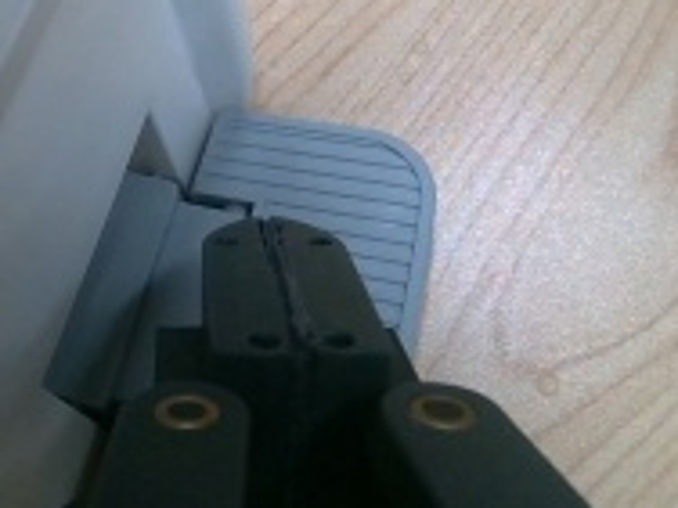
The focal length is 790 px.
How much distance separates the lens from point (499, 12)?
14.6 centimetres

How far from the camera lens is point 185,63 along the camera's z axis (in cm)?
11.7

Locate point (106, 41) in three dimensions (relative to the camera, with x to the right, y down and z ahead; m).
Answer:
(-0.027, -0.025, 0.089)

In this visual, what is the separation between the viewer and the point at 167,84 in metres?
0.112

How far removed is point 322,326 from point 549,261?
57 mm

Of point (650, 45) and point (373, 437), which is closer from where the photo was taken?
point (373, 437)

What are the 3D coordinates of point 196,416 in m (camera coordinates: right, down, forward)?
(-0.013, 0.015, 0.070)

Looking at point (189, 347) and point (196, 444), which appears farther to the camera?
point (189, 347)

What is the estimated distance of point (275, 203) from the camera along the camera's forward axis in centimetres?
12.6

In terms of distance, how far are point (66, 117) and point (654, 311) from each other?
8.9 centimetres

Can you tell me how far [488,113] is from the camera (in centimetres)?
13.8

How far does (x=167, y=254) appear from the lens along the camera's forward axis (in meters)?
0.101

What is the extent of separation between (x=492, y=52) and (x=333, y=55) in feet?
0.089

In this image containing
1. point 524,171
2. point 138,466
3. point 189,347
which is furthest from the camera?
point 524,171

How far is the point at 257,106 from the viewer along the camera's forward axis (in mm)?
140

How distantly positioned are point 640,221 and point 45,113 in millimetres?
92

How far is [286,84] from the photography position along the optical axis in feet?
0.462

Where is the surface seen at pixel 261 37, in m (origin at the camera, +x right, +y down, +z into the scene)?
(-0.015, -0.040, 0.145)

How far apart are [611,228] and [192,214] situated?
0.065m

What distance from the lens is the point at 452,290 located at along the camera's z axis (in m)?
0.125

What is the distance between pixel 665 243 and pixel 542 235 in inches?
0.68

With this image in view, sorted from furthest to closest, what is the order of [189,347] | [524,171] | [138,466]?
[524,171] > [189,347] > [138,466]

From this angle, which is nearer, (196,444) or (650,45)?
(196,444)
